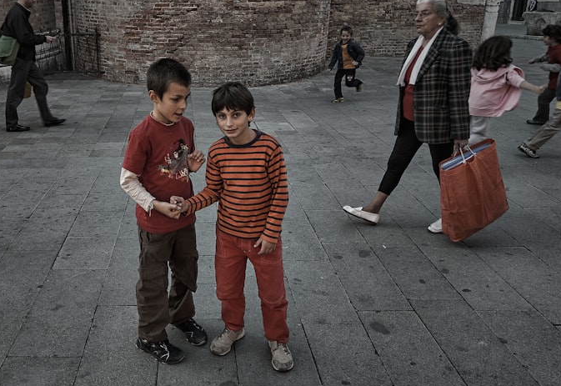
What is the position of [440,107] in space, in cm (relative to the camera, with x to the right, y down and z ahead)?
(125, -67, 409)

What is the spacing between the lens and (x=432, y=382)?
283cm

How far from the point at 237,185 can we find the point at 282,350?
98 cm

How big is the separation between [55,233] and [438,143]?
3.29 m

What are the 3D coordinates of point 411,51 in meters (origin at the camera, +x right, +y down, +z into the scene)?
(1.07, -1.16, 4.24)

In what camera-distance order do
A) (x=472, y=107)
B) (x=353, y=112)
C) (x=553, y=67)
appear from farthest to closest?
1. (x=353, y=112)
2. (x=553, y=67)
3. (x=472, y=107)

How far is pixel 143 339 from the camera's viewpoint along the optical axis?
115 inches

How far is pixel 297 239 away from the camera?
4.38 meters

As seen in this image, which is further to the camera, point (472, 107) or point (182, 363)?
point (472, 107)

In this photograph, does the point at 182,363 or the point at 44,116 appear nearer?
the point at 182,363

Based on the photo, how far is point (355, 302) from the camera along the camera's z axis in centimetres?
353

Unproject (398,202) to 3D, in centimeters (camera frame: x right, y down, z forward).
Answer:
(119, 9, 529)

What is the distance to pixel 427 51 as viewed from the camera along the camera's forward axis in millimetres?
4000

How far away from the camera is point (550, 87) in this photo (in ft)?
25.5

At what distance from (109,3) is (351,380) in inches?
415

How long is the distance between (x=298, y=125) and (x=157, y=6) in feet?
14.9

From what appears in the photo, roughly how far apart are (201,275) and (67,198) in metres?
2.08

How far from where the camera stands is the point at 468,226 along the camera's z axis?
4186 millimetres

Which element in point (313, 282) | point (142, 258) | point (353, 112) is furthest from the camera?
point (353, 112)

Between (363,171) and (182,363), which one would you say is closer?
(182,363)

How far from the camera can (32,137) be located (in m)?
7.09

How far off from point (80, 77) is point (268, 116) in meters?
5.76

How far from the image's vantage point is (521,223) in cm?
486
